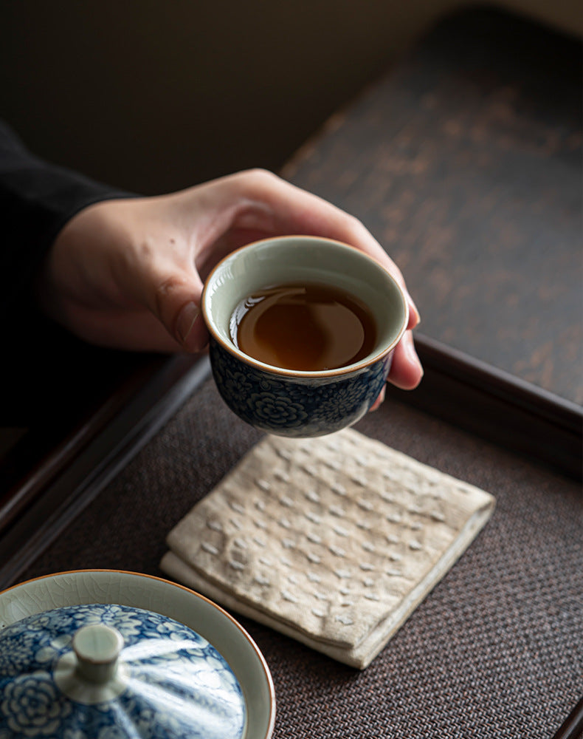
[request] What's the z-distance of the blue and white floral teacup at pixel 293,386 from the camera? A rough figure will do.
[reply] 37 cm
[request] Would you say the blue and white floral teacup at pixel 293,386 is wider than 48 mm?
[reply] yes
